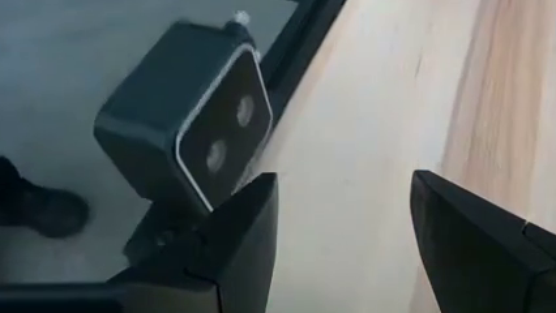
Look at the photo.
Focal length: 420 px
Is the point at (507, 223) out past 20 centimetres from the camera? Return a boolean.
false
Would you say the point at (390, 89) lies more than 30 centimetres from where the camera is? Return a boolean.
false
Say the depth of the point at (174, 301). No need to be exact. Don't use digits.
five centimetres
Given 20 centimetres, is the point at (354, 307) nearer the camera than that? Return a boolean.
true
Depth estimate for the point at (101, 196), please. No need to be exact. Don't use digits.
one hundred one centimetres
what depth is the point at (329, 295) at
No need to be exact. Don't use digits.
thirteen centimetres
